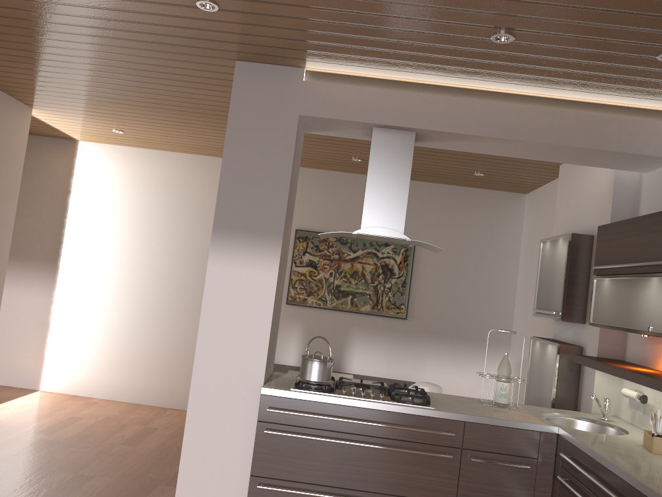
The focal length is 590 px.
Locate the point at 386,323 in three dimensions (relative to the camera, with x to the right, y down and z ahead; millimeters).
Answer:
(586, 787, 6149)

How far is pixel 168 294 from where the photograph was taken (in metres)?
6.23

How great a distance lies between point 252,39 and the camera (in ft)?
9.93

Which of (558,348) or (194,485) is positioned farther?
(558,348)

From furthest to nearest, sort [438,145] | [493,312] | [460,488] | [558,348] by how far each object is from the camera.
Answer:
[493,312], [558,348], [438,145], [460,488]

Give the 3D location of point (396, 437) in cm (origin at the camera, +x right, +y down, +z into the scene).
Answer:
(35, 101, 312)

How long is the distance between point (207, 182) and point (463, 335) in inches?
124

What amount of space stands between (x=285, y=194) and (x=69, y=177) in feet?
13.2

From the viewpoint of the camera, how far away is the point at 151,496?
3786 mm

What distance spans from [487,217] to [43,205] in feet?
15.6

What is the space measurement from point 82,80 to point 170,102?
0.61 meters

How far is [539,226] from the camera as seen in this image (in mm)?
5630

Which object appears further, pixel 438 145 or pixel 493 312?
pixel 493 312

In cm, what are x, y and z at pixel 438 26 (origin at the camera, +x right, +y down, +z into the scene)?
(48, -99, 261)

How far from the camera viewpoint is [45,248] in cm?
630

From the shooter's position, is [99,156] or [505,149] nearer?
[505,149]

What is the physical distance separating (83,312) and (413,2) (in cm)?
514

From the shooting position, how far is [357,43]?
2.90 metres

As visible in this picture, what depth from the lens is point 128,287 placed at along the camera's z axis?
20.5ft

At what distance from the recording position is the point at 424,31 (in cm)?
268

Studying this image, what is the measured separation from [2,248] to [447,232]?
4.20 meters

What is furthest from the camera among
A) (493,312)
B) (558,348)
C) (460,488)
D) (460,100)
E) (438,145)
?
(493,312)

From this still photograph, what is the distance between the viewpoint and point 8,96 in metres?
4.80
